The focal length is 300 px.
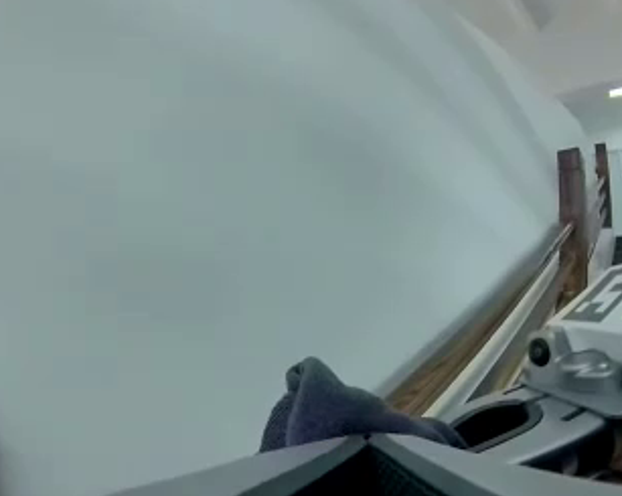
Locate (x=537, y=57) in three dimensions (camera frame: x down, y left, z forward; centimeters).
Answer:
(-326.0, -344.5, 375.9)

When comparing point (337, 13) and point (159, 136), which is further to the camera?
point (337, 13)

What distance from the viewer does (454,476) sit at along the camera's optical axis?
58 millimetres

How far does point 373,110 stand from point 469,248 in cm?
46.2

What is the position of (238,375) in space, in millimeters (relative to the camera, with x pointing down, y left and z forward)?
(178, 109, 416)

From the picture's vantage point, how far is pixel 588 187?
80.31 inches

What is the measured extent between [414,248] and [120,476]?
66.1cm

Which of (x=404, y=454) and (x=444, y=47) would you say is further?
(x=444, y=47)

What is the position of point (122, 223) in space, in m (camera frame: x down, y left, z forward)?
(-0.033, 0.229, 0.361)

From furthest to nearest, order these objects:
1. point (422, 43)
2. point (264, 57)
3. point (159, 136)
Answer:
point (422, 43) → point (264, 57) → point (159, 136)

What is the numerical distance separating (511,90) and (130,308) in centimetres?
156.7

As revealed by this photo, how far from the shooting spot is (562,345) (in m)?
0.133

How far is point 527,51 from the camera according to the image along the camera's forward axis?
3910 mm

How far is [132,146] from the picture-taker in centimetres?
37.3

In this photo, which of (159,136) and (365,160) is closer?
(159,136)

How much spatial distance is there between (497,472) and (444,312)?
2.313 ft

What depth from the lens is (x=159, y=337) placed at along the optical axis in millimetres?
368

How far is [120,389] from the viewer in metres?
0.332

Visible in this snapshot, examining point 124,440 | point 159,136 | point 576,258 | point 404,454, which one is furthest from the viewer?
point 576,258

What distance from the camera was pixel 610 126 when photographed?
3.717m

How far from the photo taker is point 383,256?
601 millimetres

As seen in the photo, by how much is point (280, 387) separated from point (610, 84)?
560.2cm

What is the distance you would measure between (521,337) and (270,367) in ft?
2.774
